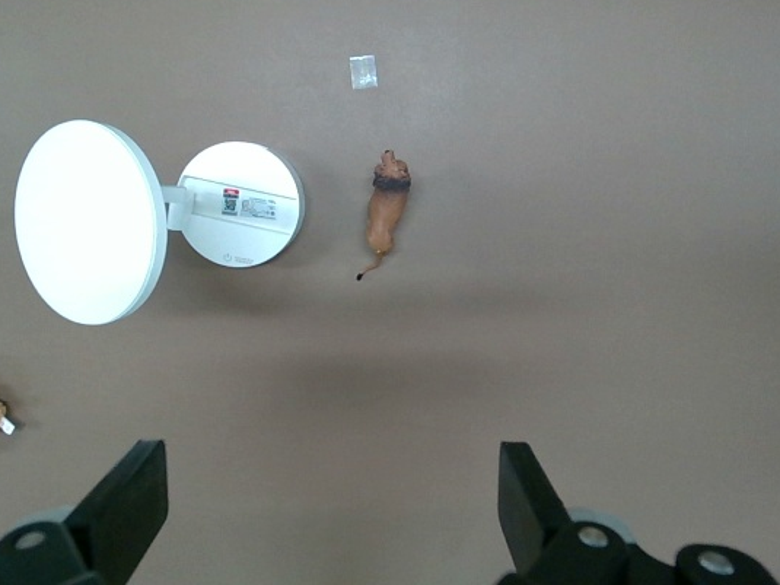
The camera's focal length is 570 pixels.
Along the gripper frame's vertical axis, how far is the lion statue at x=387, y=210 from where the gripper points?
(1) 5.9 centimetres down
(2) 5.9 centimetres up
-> (2)
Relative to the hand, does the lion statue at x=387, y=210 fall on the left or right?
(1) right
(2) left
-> (1)
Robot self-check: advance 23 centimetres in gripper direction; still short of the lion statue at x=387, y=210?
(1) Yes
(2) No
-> (1)
